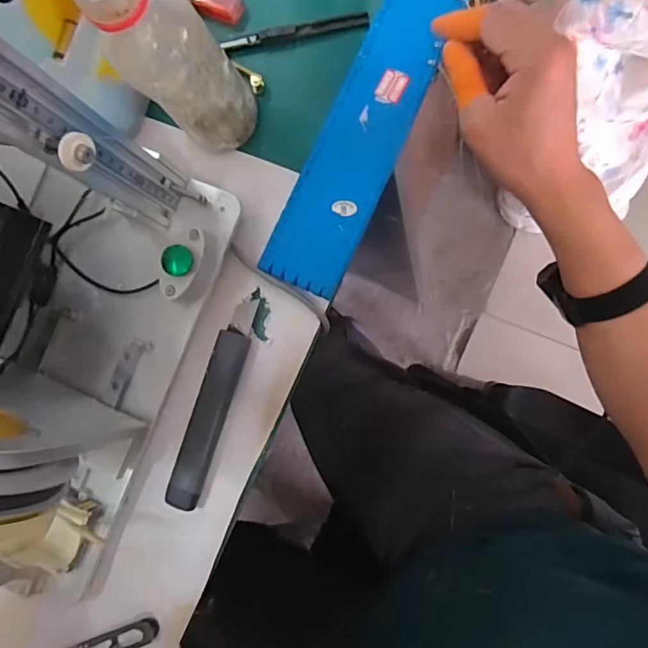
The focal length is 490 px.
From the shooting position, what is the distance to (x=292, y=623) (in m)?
0.592

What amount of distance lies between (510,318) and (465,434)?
23.11 inches

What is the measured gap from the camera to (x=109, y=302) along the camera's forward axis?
422mm

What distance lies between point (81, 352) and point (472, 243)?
2.917 feet

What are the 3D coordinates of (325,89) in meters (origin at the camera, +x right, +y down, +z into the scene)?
(0.004, -0.201, 0.434)

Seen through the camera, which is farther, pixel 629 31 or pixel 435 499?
pixel 629 31

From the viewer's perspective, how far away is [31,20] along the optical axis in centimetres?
43.2

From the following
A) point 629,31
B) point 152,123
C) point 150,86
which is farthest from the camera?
point 629,31

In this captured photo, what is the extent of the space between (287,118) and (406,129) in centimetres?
10.9

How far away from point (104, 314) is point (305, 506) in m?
0.951

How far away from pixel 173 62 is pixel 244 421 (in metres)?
0.256

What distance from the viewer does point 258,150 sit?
0.435 metres

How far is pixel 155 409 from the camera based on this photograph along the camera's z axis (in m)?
0.403

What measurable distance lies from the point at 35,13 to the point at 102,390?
12.22 inches

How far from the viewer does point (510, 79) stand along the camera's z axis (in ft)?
1.060

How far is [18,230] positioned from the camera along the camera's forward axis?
1.146 feet

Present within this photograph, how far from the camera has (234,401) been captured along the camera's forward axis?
1.324ft

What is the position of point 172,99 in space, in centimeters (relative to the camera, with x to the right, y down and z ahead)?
(-9.9, -14.9, 34.5)

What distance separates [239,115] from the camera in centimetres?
39.9

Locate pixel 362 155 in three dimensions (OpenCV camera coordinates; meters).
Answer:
(0.032, -0.131, 0.389)

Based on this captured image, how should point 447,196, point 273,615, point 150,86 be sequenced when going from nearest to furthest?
1. point 150,86
2. point 273,615
3. point 447,196

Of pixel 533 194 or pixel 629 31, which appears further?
pixel 629 31

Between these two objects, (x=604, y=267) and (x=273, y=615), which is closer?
(x=604, y=267)
